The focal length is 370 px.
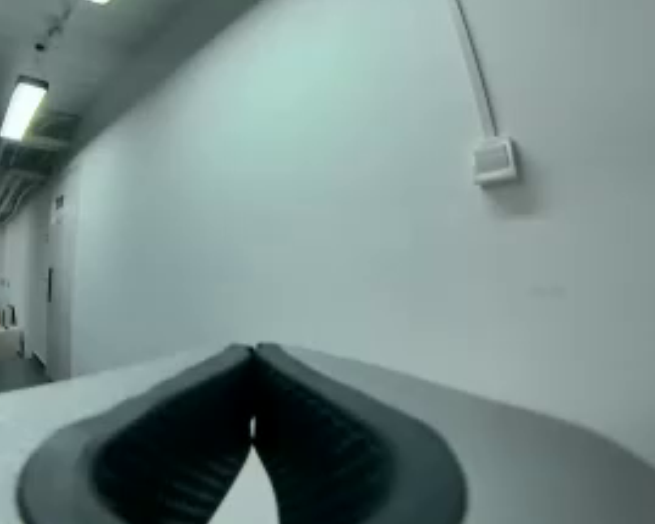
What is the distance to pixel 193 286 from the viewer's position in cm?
146.4

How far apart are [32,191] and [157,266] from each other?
4.019 meters

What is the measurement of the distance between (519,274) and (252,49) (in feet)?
3.856

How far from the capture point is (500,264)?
0.769m

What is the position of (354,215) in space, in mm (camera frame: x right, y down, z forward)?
(73, -120, 984)

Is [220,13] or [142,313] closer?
[220,13]

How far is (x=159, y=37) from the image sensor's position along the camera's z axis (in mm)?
1761

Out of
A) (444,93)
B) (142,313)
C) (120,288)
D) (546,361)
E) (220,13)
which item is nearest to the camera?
(546,361)

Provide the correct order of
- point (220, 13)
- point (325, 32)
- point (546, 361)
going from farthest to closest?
point (220, 13), point (325, 32), point (546, 361)

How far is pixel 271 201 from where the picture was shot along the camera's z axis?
117.8cm

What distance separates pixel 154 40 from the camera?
181.4 centimetres

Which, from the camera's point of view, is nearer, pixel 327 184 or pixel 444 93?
pixel 444 93

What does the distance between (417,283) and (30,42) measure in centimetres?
264.6

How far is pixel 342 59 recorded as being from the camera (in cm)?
98.0

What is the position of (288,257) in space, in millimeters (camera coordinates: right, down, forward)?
(-118, -13, 1137)

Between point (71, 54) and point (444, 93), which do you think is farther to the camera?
point (71, 54)

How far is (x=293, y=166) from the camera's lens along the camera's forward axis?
1.115 meters

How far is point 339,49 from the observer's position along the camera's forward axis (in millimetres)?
981

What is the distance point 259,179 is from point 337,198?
342mm

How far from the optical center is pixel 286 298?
114.5 centimetres

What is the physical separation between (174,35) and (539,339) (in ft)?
6.849

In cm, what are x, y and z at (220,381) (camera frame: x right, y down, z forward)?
(-2.9, 3.5, 10.4)

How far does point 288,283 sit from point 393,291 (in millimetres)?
347
